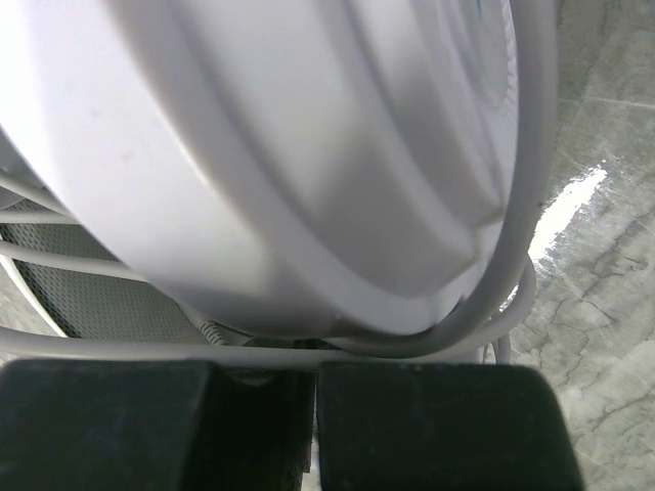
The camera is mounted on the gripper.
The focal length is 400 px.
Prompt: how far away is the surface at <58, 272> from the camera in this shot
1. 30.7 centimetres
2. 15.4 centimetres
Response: 2.

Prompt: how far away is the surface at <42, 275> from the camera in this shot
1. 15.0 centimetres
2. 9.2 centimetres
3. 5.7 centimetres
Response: 1.

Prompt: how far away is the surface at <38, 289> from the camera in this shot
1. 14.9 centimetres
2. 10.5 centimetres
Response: 1.

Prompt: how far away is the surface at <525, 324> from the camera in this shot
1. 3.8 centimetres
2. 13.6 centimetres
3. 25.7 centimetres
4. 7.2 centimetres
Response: 2.

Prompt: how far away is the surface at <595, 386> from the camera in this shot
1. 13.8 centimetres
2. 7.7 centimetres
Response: 1.

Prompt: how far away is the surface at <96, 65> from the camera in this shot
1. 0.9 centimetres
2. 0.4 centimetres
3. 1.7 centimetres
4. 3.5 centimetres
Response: 4.

